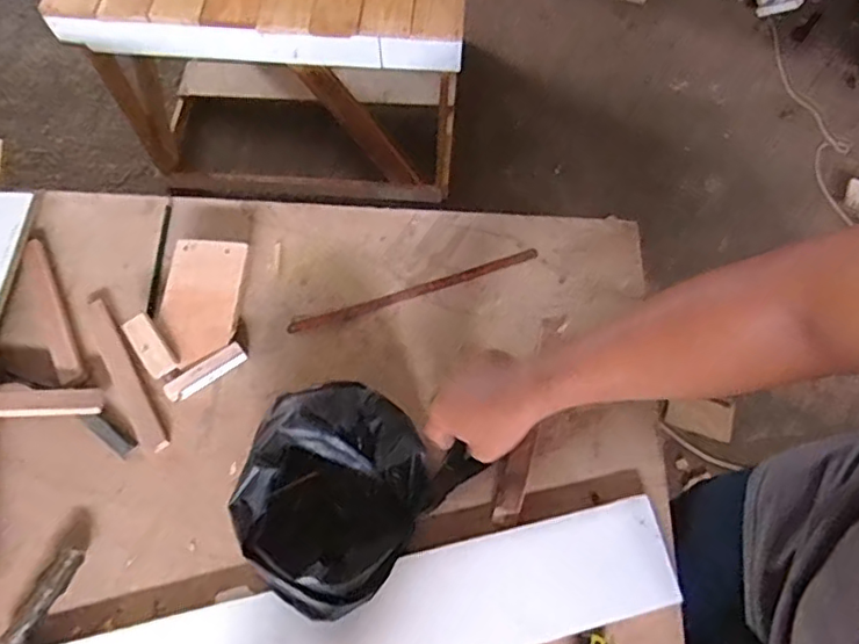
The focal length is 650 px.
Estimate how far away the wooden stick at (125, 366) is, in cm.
72.2
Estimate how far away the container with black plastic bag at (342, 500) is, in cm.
61.3
